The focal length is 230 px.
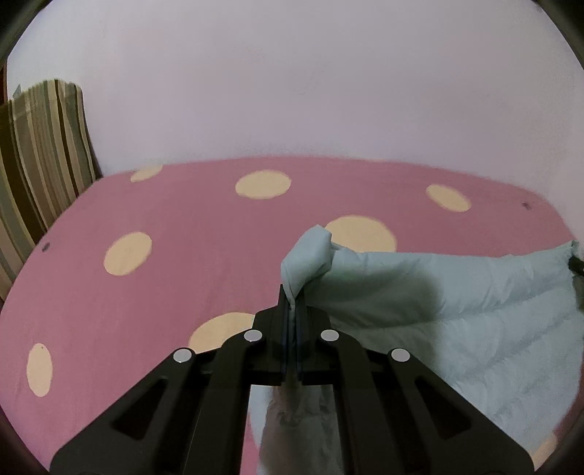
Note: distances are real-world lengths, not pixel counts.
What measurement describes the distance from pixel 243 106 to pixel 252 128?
0.212 ft

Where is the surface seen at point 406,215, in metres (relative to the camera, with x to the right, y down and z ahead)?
(0.205, -0.040, 0.362)

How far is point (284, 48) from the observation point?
381mm

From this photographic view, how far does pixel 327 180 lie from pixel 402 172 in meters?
0.20

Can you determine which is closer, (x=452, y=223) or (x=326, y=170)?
(x=452, y=223)

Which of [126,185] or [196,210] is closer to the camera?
[196,210]

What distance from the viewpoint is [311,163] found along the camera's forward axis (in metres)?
0.51

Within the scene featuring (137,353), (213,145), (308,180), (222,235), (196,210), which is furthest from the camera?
(213,145)

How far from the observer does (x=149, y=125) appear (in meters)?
0.52

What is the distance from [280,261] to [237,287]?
67 millimetres

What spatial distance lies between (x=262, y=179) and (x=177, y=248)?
226 mm

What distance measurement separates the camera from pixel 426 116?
1.450 ft

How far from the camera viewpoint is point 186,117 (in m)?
0.50

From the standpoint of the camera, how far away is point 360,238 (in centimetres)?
32.6

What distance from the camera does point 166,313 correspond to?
0.24 m

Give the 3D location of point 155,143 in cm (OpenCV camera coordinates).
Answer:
(-40.9, -28.6, 55.5)

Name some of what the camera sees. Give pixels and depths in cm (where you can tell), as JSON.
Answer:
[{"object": "plain pale wall", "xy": [292, 91], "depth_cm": 45.5}, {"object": "pale blue quilted jacket", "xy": [456, 311]}]

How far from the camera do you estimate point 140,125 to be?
0.51m
